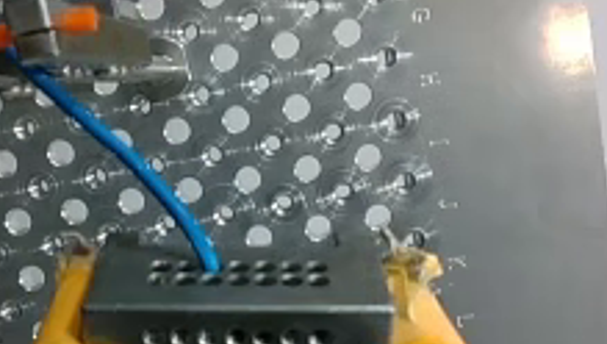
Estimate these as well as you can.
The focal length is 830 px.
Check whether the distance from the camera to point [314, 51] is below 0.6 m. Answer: Yes.
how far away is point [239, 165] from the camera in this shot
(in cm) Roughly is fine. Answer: Approx. 30 cm.
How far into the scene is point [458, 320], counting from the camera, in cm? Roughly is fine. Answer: Approx. 31 cm.
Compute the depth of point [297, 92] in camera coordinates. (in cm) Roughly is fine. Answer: Approx. 30 cm.
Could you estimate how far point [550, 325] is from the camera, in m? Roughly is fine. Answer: Approx. 0.31 m.
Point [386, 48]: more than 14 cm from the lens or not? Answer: Yes.
